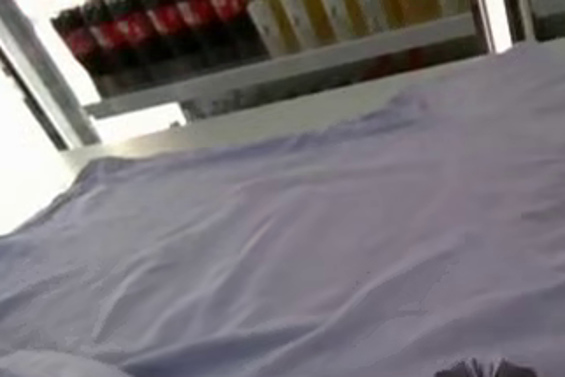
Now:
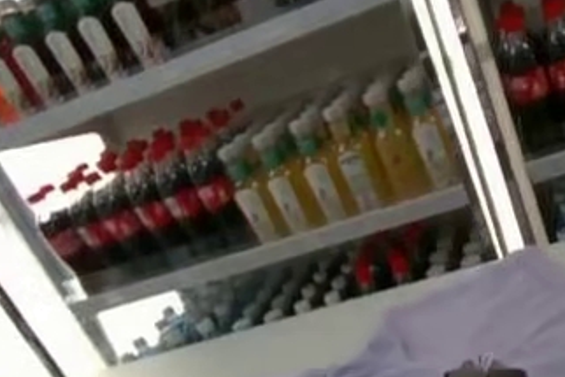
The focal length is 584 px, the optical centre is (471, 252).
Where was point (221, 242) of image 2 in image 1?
[233, 54]
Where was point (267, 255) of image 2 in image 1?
[278, 69]
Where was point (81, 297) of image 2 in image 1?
[95, 99]
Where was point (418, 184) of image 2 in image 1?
[427, 9]
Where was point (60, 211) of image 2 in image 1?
[71, 8]
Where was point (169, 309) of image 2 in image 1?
[176, 123]
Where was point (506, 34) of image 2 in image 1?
out of view
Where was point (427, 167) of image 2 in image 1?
out of view
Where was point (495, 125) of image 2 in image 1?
out of view
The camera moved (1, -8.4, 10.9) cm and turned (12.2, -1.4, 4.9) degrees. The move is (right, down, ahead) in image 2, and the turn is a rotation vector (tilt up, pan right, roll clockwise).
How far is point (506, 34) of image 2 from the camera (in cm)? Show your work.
Match in image 1: out of view, so can't triangulate
Depth ≈ 92.6 cm
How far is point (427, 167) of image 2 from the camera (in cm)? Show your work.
Match in image 1: out of view, so can't triangulate
Depth ≈ 101.8 cm
